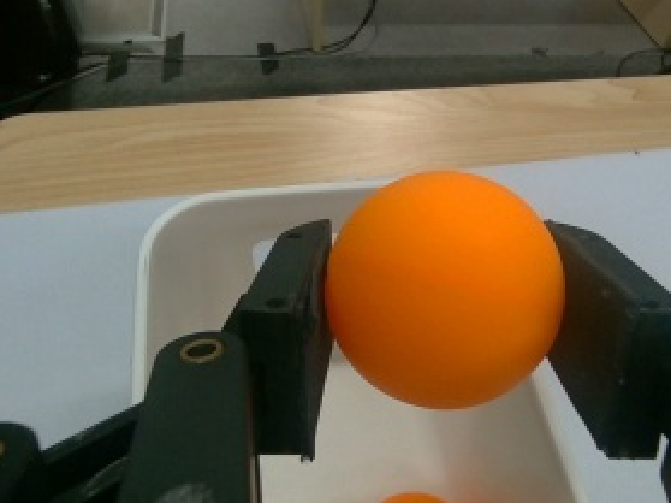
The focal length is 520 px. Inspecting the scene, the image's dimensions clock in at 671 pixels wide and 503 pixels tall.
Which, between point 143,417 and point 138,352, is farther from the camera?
point 138,352

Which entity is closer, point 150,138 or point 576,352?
point 576,352

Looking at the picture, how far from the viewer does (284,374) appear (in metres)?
0.08

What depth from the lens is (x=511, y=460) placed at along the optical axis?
143 mm

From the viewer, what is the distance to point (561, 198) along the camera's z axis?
29.9 cm

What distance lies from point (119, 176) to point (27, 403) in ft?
0.49

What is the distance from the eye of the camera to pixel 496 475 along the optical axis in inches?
6.08

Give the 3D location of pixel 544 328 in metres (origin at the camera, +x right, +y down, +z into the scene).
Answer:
(0.035, 0.013, 0.085)

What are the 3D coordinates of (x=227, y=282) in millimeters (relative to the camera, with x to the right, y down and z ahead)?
(-37, 11, 188)

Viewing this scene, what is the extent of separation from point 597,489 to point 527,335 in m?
0.16

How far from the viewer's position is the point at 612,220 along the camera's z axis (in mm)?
290

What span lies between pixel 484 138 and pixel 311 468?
0.828 ft

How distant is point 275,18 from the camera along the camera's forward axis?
172.4 centimetres

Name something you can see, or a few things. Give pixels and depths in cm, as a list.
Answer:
- orange ball (443, 287): 8.1 cm
- white bin (188, 229): 16.2 cm

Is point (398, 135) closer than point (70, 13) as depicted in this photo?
Yes

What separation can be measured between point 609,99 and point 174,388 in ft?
1.39

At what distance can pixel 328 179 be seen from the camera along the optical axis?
33.2 cm

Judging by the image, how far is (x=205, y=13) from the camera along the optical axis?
173.8 centimetres
